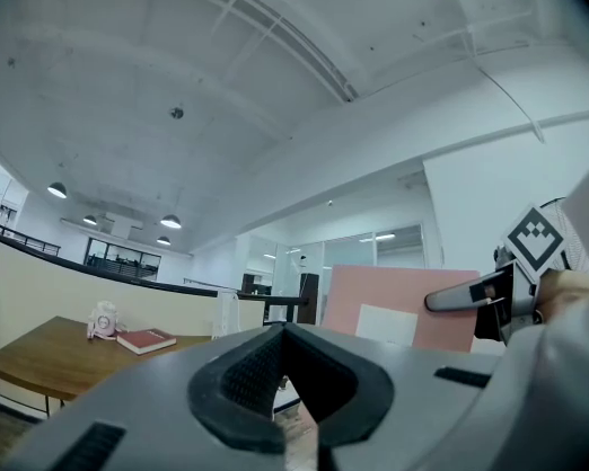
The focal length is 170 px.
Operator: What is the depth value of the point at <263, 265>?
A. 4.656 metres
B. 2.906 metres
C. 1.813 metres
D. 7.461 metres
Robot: A. 4.656 metres
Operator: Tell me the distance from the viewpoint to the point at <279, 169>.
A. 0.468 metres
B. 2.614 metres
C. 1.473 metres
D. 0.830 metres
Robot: B. 2.614 metres
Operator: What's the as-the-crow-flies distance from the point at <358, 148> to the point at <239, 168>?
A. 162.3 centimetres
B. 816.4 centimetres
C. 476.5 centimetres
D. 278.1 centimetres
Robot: D. 278.1 centimetres
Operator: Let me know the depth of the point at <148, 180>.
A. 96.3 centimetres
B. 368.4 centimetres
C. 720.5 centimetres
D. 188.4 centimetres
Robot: B. 368.4 centimetres
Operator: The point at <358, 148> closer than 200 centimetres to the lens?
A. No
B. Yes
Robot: B. Yes
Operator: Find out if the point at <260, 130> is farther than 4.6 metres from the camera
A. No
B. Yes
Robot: A. No
